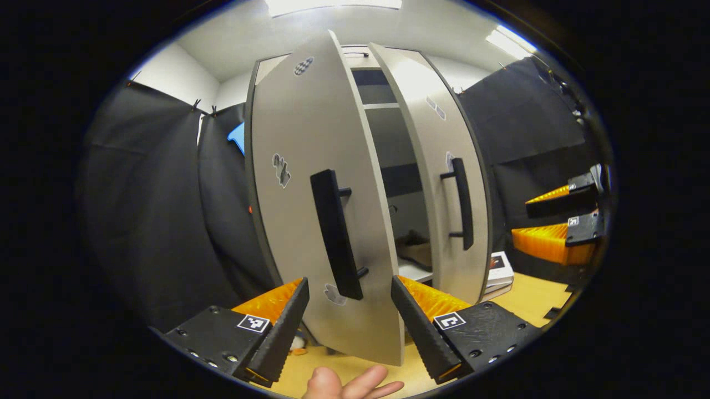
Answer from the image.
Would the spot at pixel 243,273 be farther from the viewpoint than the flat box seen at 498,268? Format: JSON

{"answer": true}

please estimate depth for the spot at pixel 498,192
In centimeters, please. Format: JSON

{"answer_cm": 112.2}

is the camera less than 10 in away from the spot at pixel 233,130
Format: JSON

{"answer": false}

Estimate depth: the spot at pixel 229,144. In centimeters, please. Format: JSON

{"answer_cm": 70.2}

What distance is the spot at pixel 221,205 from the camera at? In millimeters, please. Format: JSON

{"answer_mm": 666}

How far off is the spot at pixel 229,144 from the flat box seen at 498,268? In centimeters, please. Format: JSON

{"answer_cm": 133.1}

